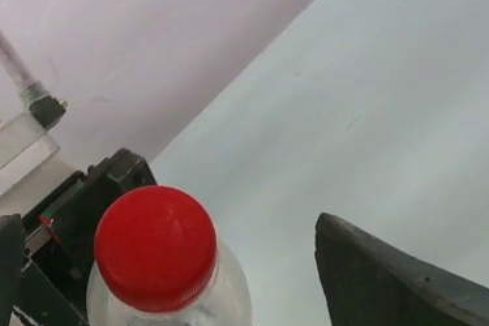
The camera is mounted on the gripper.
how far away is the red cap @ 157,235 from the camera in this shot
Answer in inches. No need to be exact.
Roughly 5 in from the viewpoint.
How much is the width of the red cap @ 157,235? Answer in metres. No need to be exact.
Roughly 0.03 m.
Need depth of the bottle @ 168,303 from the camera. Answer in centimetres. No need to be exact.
Approximately 13 cm.
